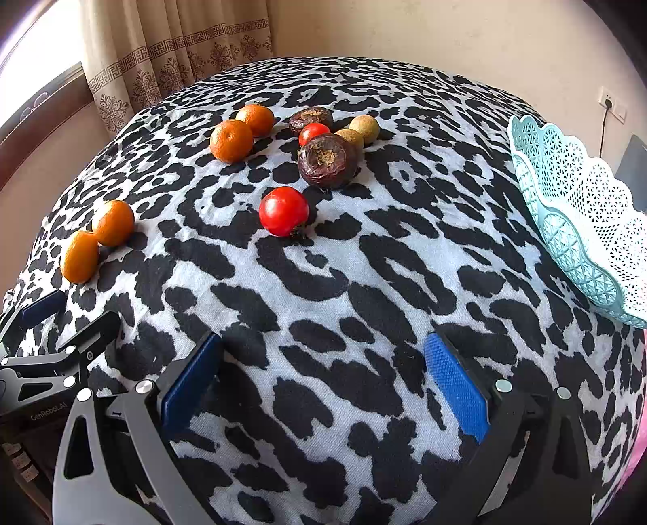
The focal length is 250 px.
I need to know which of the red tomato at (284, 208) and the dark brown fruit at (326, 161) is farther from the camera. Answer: the dark brown fruit
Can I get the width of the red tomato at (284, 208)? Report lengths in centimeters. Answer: about 2.8 cm
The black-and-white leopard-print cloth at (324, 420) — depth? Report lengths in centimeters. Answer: about 8.6 cm
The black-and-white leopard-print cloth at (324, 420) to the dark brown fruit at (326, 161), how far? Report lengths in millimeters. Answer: about 149 mm
